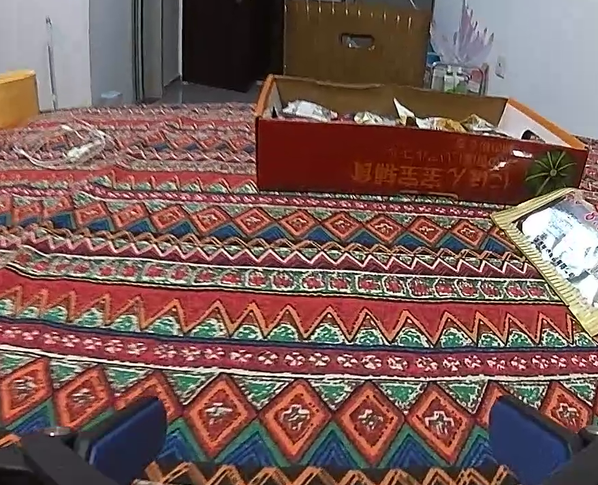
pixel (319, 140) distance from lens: 449 millimeters
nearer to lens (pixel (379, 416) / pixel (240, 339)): pixel (379, 416)
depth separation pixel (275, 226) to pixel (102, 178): 70 millimeters
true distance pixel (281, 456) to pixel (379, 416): 54 millimeters
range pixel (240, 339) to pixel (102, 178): 281 millimeters
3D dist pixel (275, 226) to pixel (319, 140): 95 millimeters
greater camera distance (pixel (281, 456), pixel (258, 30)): pixel (258, 30)
